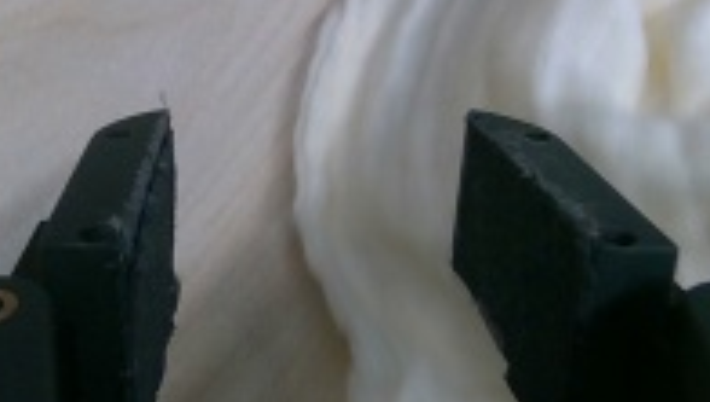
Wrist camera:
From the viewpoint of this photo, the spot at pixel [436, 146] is 13.1 cm away.
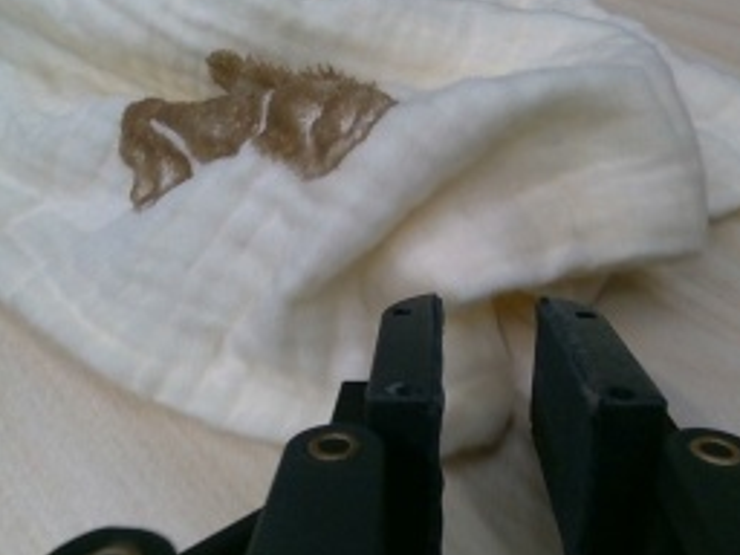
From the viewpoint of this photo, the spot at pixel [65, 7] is 17.3 cm away.
